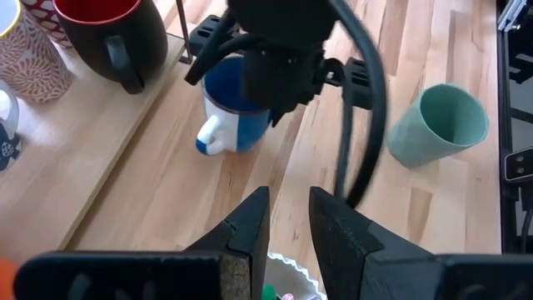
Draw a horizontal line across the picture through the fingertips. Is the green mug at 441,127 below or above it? above
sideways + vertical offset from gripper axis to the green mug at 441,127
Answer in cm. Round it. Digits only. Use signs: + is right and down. +24, +4
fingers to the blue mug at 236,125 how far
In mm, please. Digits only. 190
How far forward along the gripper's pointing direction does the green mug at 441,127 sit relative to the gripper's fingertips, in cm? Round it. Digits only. 28
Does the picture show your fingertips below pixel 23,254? no
